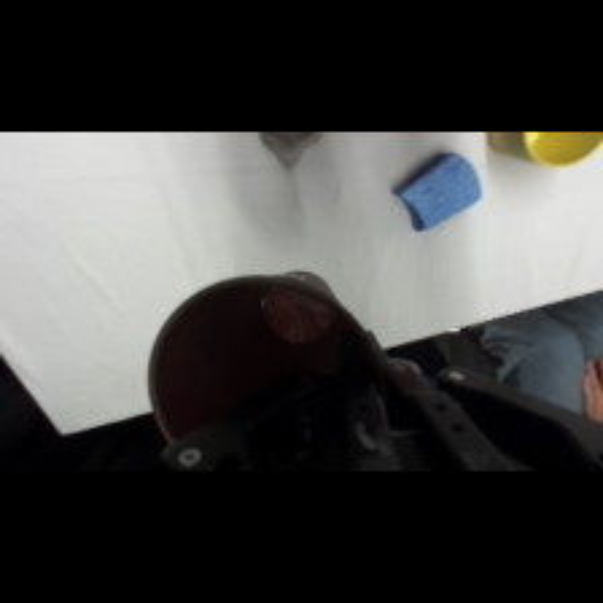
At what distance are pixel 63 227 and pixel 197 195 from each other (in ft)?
0.57

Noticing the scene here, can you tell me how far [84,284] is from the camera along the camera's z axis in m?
0.43

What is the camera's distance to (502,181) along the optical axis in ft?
1.26

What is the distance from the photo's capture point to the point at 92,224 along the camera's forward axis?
1.310 feet

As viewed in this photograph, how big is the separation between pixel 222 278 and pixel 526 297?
40.8 cm

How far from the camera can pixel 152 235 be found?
0.41 metres

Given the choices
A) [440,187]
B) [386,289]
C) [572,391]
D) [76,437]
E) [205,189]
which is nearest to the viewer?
[440,187]

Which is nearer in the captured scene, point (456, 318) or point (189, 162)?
point (189, 162)

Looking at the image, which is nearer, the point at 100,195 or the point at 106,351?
the point at 100,195

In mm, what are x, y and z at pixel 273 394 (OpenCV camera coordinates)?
(-10, 29, 107)

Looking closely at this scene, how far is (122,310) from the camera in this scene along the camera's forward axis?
1.455ft

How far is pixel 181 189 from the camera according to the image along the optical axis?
1.263ft

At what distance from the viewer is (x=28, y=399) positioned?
53.4 cm

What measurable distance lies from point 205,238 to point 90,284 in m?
0.17

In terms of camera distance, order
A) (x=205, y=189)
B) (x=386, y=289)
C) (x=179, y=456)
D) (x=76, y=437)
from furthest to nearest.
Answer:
1. (x=76, y=437)
2. (x=386, y=289)
3. (x=205, y=189)
4. (x=179, y=456)

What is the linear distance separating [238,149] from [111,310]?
0.27m

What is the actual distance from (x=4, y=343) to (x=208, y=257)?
328mm

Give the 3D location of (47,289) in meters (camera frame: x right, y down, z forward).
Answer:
(-0.338, -0.022, 0.431)

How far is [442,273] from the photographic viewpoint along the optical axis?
0.42m

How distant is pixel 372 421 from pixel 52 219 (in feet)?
1.54

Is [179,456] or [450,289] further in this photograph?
[450,289]

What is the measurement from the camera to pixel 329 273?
16.71 inches

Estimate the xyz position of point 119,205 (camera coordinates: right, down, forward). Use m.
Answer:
(-0.220, -0.120, 0.391)
